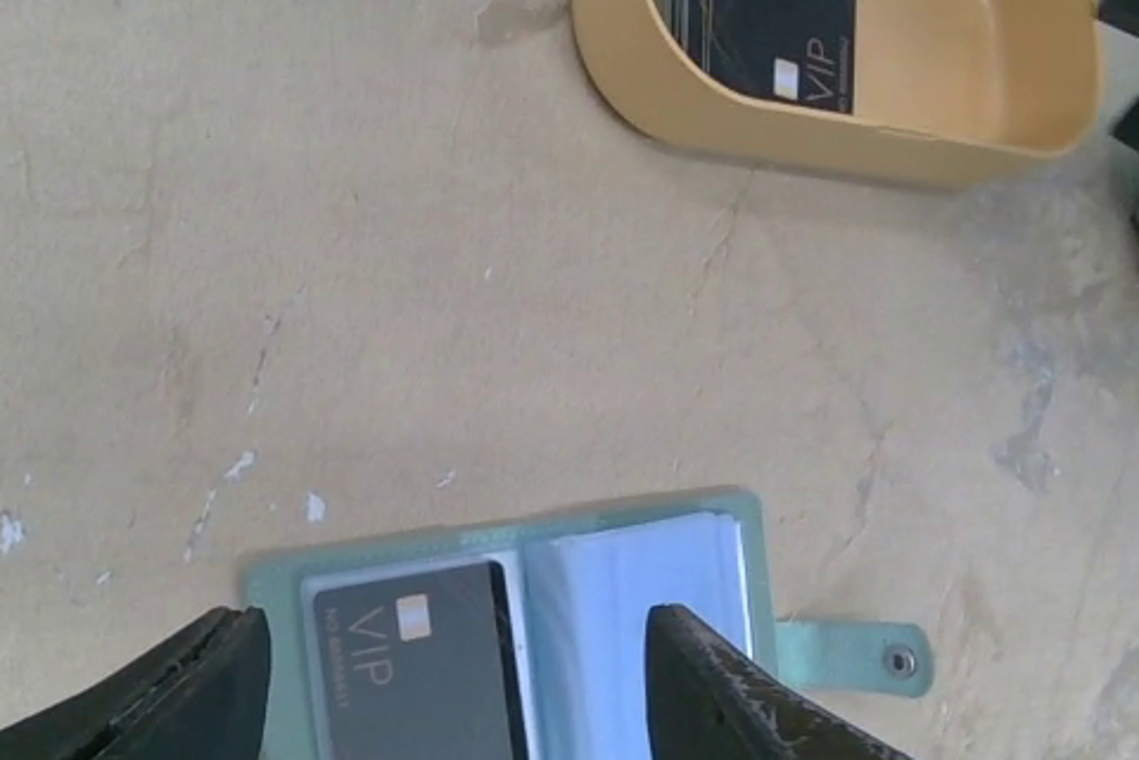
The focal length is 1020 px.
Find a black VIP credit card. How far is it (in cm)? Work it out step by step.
Pixel: (423, 746)
Edges: (329, 759), (524, 734)
Apparent span = √((524 - 329)² + (759 - 734)²) = 197 px
Physical span ≈ 5.3 cm
Distance from the camera = focal length · physical span / apparent span = 1020 · 5.3 / 197 = 27.4 cm
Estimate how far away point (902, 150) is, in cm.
31.7
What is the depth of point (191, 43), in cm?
25.4
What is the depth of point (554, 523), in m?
0.289
